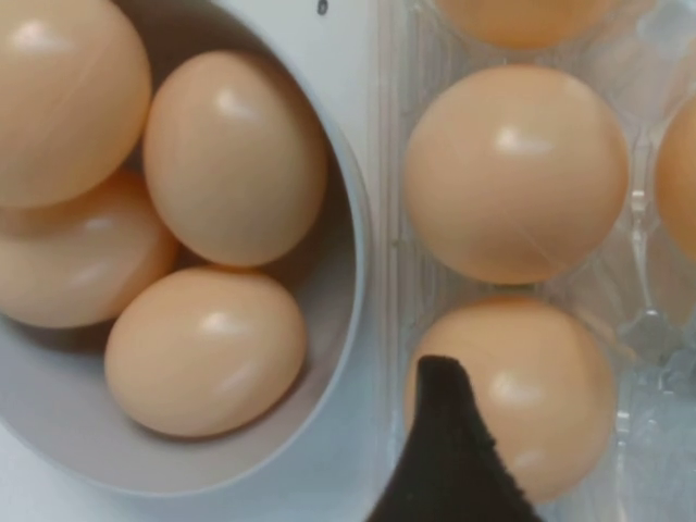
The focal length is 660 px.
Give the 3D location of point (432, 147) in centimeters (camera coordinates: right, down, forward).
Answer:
(1.7, -2.4, 13.5)

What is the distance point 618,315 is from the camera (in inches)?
6.77

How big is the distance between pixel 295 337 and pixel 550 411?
0.068 m

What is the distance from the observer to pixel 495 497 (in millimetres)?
68

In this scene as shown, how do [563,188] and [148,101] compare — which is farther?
[148,101]

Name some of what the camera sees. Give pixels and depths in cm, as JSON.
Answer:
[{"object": "egg", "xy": [511, 397], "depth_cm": 13.6}]

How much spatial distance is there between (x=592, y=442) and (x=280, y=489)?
0.389 ft

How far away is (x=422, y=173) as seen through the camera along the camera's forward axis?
13.6 cm

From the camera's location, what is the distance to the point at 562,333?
14.3 cm

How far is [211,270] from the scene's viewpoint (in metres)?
0.174

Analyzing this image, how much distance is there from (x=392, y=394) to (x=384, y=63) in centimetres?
9.8

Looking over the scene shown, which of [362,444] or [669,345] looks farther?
[362,444]

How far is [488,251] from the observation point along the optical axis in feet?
0.436

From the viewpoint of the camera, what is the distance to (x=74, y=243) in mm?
171

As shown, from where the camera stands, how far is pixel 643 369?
6.79 inches

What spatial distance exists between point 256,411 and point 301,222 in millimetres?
50

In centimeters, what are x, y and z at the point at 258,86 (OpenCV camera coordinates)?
(-2.1, -4.1, 15.1)

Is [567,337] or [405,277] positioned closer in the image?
[567,337]
